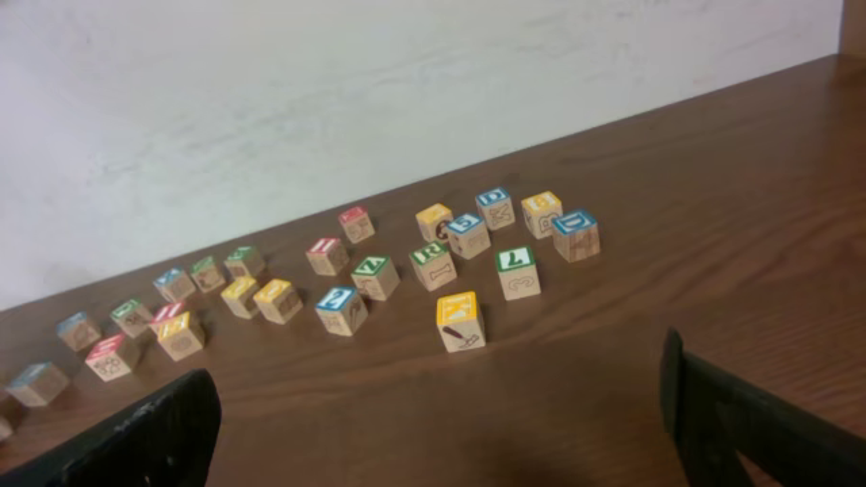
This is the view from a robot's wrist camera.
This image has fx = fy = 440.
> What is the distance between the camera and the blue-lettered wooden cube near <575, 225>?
37.2 cm
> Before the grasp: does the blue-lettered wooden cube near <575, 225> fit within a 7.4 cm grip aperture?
yes
